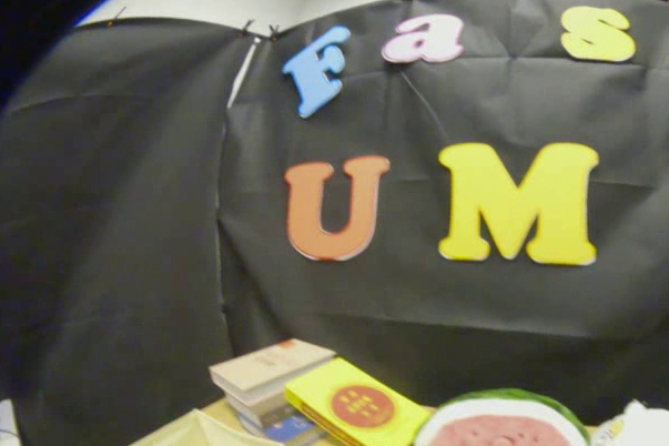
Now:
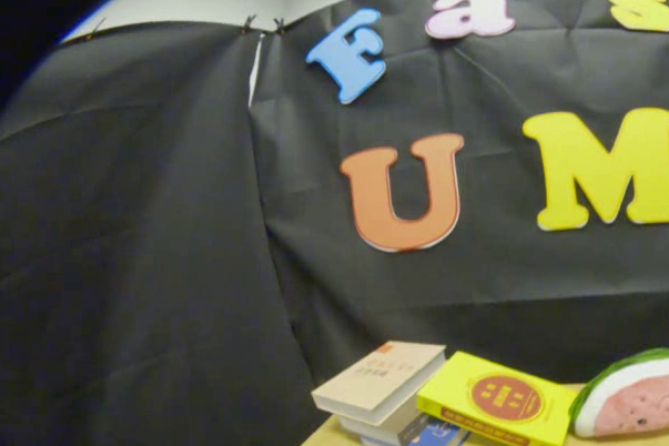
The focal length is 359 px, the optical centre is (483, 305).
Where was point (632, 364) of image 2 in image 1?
[476, 399]
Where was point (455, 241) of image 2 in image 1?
[366, 257]
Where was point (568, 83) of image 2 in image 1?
[493, 114]
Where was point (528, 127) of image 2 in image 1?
[444, 155]
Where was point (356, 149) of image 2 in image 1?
[301, 160]
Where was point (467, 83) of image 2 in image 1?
[404, 108]
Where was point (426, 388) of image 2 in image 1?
[295, 383]
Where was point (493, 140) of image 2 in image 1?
[414, 166]
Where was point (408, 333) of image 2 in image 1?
[314, 335]
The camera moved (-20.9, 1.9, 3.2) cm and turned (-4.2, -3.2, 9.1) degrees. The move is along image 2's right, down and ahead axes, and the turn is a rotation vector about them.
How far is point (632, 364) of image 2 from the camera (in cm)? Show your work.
Same point in image 1: (476, 399)
Lens distortion: too large to triangulate
Depth by eye ≈ 54.8 cm
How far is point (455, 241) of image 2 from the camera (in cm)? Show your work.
Same point in image 1: (366, 257)
Lens distortion: too large to triangulate
Depth by eye ≈ 82.8 cm
